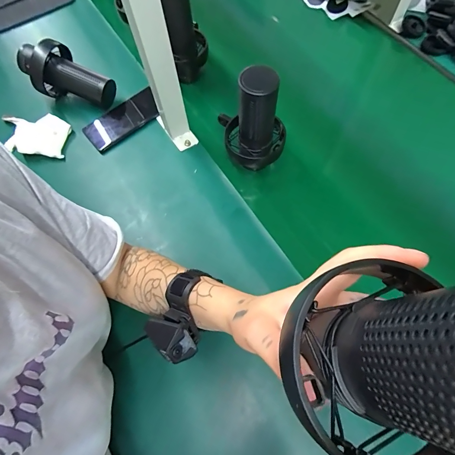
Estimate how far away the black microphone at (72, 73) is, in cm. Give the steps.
Edges: (21, 45), (108, 108)
Real span parallel to the image plane ~ 20.9 cm
Apparent span = sqrt((108 - 21)**2 + (108 - 45)**2) = 107 px
Focal length ~ 300 px
Depth = focal length * real span / apparent span = 300 * 20.9 / 107 = 58.6 cm
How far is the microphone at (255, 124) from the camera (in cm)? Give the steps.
Edges: (246, 67), (258, 170)
Real span parallel to the image plane ~ 16.4 cm
Apparent span = sqrt((258 - 246)**2 + (170 - 67)**2) = 104 px
Depth = focal length * real span / apparent span = 300 * 16.4 / 104 = 47.3 cm
